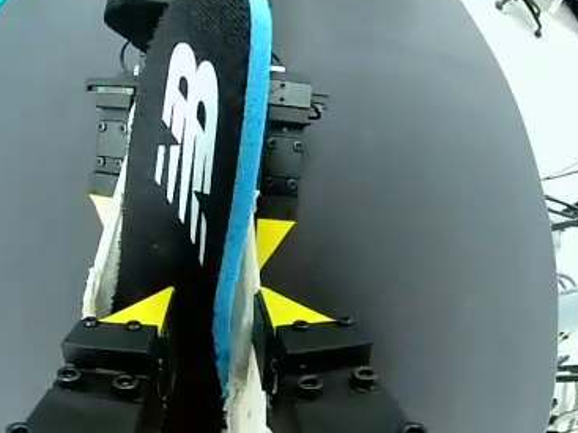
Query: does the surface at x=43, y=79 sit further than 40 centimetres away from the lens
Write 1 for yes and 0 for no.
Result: 0
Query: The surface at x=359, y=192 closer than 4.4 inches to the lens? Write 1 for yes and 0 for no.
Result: 0
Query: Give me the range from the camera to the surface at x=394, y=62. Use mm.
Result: 308 millimetres
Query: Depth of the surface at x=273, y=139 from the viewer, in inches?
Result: 6.7 inches
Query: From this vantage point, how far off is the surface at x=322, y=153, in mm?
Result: 260 millimetres
